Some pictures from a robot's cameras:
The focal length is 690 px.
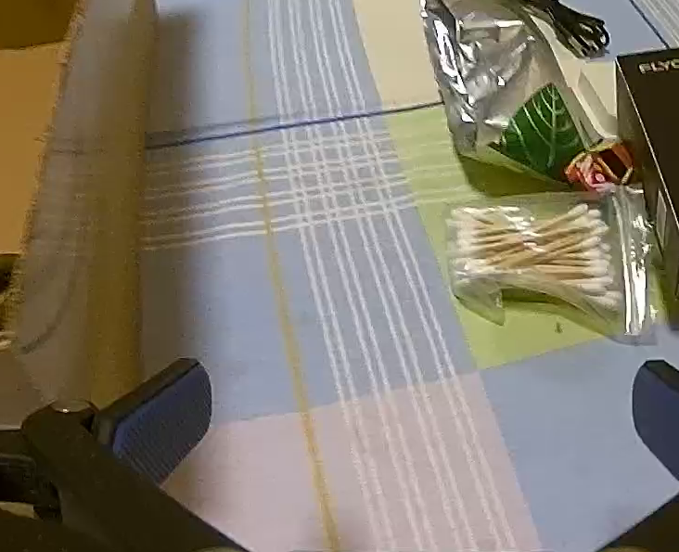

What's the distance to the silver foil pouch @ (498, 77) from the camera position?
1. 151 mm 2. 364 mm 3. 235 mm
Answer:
2.
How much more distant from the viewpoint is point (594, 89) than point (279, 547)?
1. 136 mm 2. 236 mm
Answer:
1.
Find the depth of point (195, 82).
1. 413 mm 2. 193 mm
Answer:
1.
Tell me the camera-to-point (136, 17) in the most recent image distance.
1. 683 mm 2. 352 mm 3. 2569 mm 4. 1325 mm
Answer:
2.
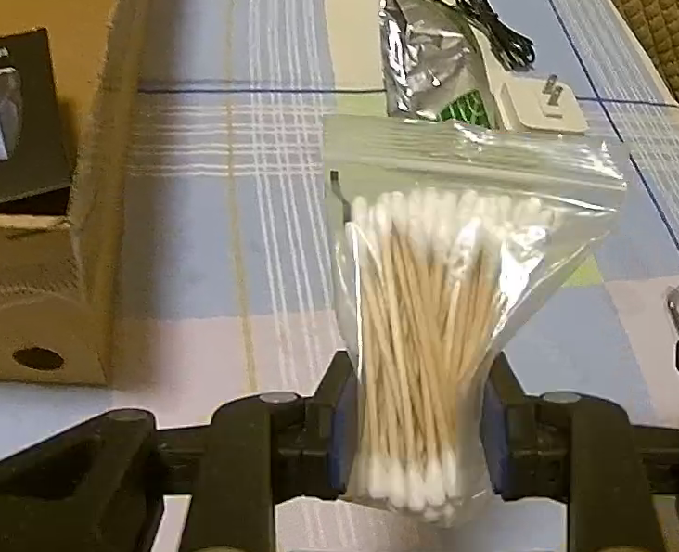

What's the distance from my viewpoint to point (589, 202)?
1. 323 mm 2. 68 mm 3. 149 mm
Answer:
3.
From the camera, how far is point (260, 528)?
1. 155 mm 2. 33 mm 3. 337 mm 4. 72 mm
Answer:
4.
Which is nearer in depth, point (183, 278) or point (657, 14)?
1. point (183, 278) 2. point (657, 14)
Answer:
1.
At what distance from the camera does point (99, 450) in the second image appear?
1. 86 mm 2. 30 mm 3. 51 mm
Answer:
1.
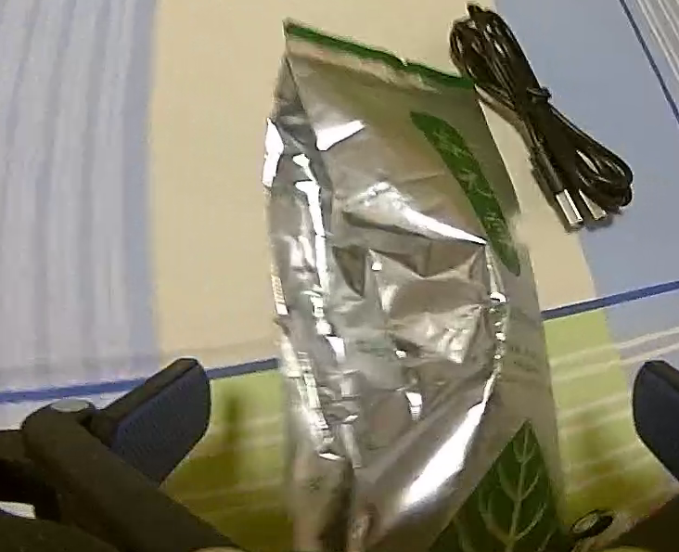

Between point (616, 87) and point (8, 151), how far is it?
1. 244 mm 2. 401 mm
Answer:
1.
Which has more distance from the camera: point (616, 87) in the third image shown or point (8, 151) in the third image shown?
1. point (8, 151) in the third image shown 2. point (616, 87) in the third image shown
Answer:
2.
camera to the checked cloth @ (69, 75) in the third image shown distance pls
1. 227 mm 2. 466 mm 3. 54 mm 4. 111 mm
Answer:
1.
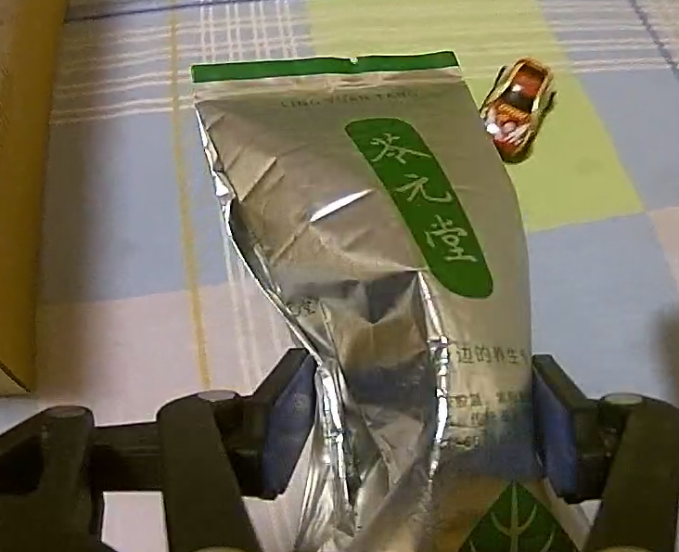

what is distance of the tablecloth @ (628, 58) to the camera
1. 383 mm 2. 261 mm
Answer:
1.
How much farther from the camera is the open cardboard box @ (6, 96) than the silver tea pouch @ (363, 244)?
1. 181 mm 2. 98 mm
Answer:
2.
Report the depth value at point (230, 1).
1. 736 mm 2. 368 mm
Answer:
2.
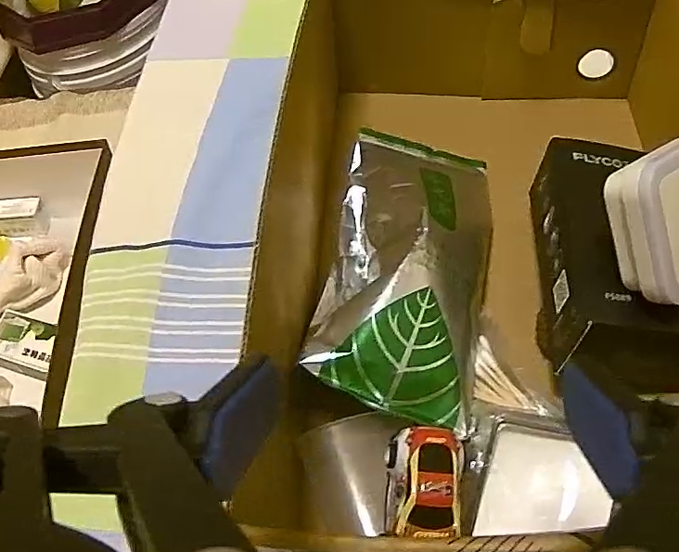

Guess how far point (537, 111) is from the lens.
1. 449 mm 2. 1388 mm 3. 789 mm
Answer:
1.
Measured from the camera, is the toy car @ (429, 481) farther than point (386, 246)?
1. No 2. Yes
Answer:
1.
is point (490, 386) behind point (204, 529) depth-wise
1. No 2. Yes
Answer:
2.
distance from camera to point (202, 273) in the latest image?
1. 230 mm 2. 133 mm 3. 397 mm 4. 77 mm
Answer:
3.
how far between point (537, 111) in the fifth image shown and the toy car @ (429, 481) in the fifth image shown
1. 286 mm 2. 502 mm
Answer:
1.
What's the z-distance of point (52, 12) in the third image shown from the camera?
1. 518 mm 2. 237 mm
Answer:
2.
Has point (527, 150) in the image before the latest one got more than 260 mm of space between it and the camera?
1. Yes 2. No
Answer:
1.
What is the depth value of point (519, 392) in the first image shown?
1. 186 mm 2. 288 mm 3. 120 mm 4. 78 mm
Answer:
2.
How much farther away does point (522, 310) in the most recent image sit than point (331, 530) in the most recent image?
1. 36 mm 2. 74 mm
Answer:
2.
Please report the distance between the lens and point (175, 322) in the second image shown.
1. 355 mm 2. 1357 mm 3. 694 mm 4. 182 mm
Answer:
1.
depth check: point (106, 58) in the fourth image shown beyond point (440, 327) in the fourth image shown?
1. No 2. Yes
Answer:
2.
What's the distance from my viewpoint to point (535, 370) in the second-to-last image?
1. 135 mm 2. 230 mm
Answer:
1.
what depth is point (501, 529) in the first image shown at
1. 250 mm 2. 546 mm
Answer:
1.
